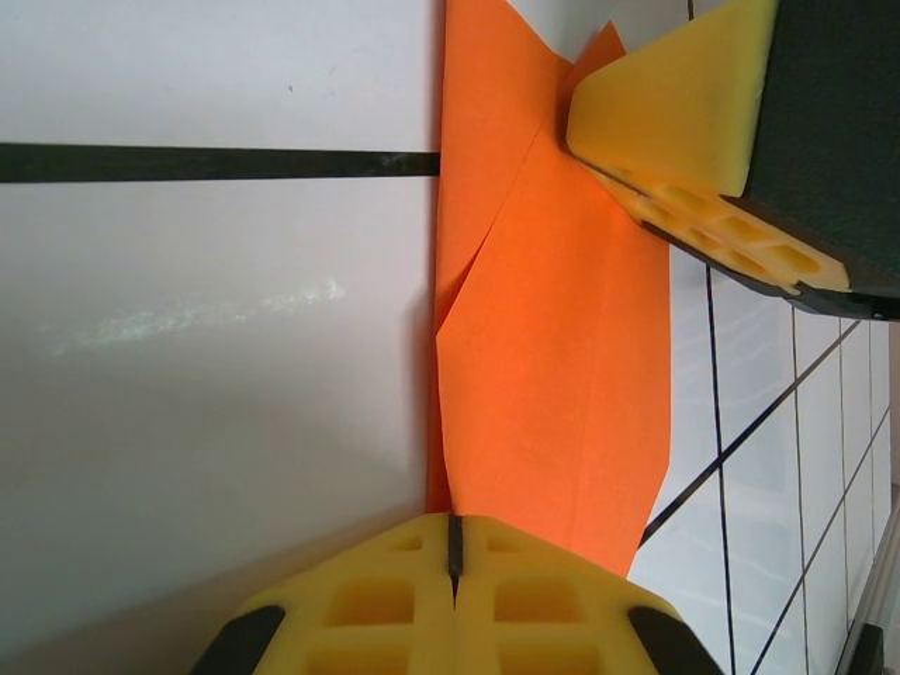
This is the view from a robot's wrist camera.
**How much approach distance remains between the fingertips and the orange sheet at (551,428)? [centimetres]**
3.0 cm

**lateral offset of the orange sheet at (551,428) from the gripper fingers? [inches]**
0.8 in to the right

